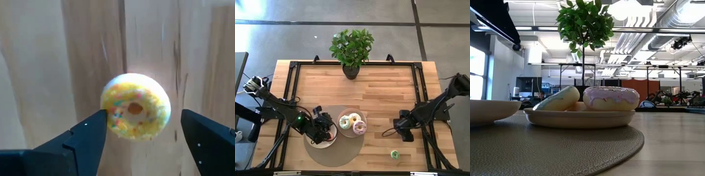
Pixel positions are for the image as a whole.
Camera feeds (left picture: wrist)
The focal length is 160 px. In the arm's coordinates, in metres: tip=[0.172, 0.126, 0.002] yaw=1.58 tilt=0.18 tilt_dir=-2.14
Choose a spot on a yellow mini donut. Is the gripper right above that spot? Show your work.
Yellow mini donut: at (135, 112)
Going straight down, the gripper lands at: (146, 115)
Gap right in the image ≈ -0.007 m
Gap up in the image ≈ 0.001 m
Image right, in the arm's axes = (cos(yaw), sin(yaw)) = (cos(1.58), sin(1.58)) = (-0.009, 1.000)
Image up, in the arm's axes = (-sin(yaw), cos(yaw)) = (-1.000, -0.009)
Move = gap right × image right + gap up × image up = -0.007 × (-0.009, 1.000) + 0.001 × (-1.000, -0.009) = (-0.001, -0.007) m
Target = tip + move = (0.172, 0.126) + (-0.001, -0.007) = (0.171, 0.119) m
Length of the move = √((-0.001)² + (-0.007)²) = 0.007 m
Lined up (within 0.02 m)? 0.007 < 0.02, so yes
